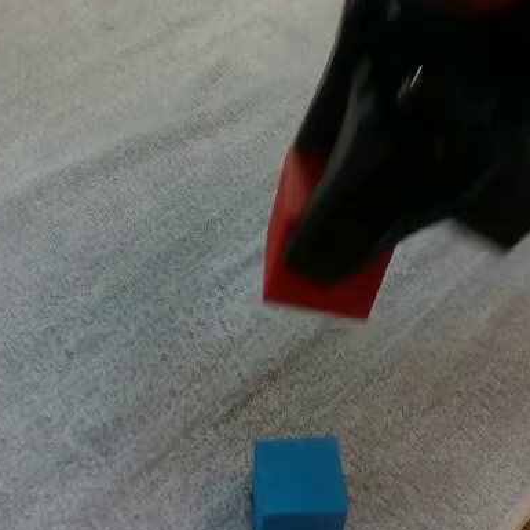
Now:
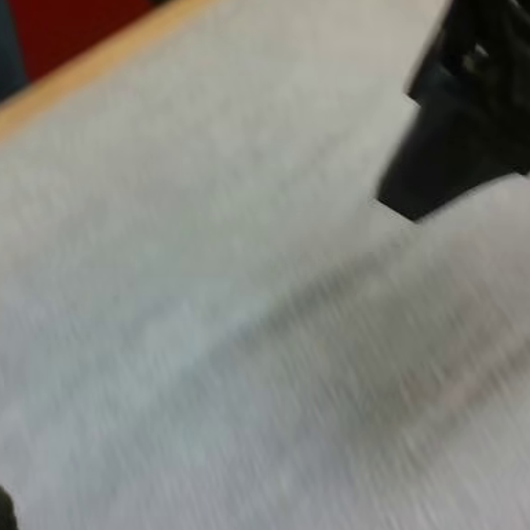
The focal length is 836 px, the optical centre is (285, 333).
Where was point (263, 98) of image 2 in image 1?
out of view
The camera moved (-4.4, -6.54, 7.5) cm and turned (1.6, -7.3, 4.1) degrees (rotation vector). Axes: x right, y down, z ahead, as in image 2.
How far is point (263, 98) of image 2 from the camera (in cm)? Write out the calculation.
Same point in image 1: out of view, so can't triangulate
Estimated depth ≈ 47.2 cm
